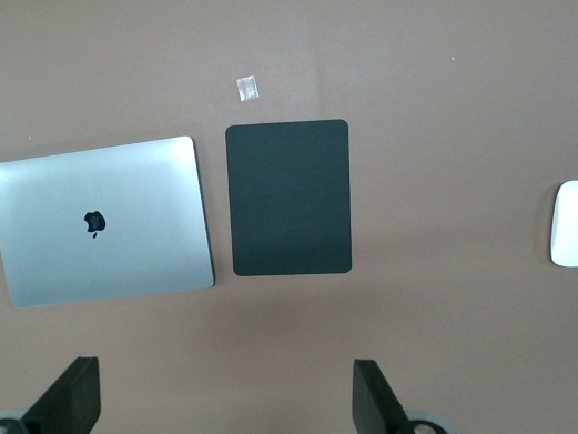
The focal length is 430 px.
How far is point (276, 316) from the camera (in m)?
0.61
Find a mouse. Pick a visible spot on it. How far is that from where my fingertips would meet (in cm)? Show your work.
Where the fingertips would meet: pixel (227, 369), depth ≈ 16.4 cm
Mouse: pixel (577, 239), depth ≈ 54.8 cm
Forward = object depth - fingertip depth = 54.8 - 16.4 = 38.4 cm
Right of the fingertips ≈ 42.6 cm
Down from the fingertips ≈ -2.1 cm
Total distance = √(forward² + right² + down²) = √(38.4² + 42.6² + (-2.1)²) = 57.4 cm
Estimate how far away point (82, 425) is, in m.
0.14
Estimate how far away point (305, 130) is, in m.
0.57
